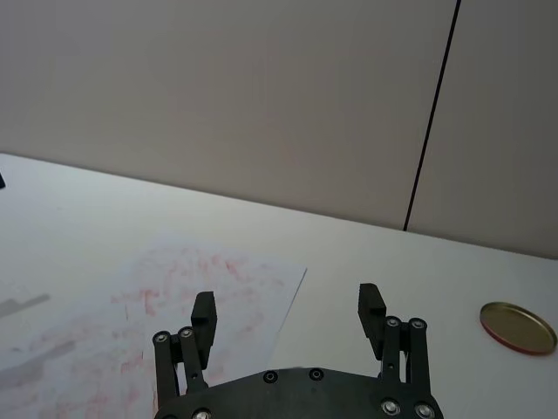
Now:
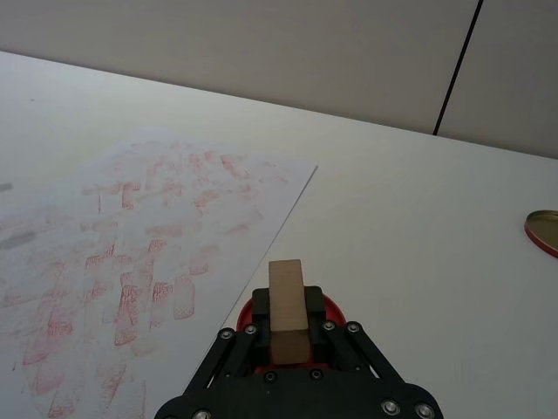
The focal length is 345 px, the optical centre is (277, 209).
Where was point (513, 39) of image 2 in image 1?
[456, 161]
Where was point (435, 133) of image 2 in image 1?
[405, 228]
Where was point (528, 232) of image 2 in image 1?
[482, 323]
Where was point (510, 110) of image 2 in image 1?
[463, 212]
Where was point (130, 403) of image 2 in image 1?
out of view
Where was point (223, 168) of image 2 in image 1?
[228, 271]
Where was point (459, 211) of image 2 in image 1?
[426, 305]
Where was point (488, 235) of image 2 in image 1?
[451, 327]
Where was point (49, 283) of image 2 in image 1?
[92, 390]
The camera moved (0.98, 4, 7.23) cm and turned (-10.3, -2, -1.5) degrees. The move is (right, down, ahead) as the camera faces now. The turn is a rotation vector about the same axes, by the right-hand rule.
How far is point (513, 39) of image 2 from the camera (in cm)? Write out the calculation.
In image 1: (456, 161)
Lens distortion: small
Corrected for the turn = (456, 161) rotated by (10.3, 2, 1.5) degrees = (482, 99)
Shift in y = 99 - 39 = 60 px
Pixels from centre = 99 - 209 = -110 px
Depth = (focal length * move down - pixels from centre * move ahead) / shift = (345 * 4 - (-110) * 7.23) / 60 = (1380 - (-795.3)) / 60 = 2175.3 / 60 = 36.3 cm
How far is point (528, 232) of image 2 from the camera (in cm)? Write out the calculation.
In image 1: (482, 323)
Lens distortion: small
Corrected for the turn = (482, 323) rotated by (10.3, 2, 1.5) degrees = (487, 264)
Shift in x = 487 - 528 = -41 px
Pixels from centre = 487 - 277 = 210 px
Depth = (focal length * move right - pixels from centre * move ahead) / shift = (345 * 0.98 - 210 * 7.23) / (-41) = (338.1 - 1518.3) / (-41) = -1180.2 / (-41) = 28.8 cm
